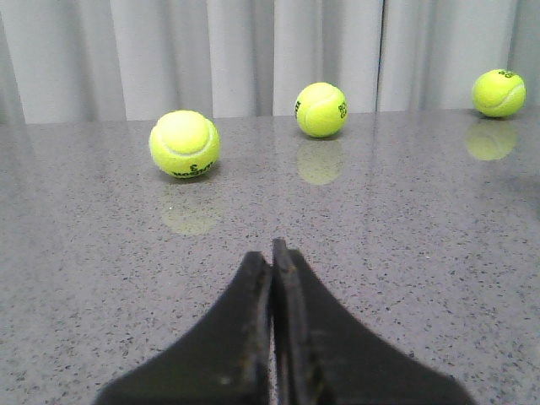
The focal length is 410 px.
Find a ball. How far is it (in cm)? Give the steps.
Position in the image: (321, 103)
Endpoints: (321, 82), (321, 137)
Span in the image = 137 − 82 = 55 px
Real span ≈ 6.5 cm
Depth = focal length × real span ÷ span in the image = 410 × 6.5 ÷ 55 = 48.5 cm
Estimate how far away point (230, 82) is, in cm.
60.1
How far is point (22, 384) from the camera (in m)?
0.185
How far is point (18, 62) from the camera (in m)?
0.568
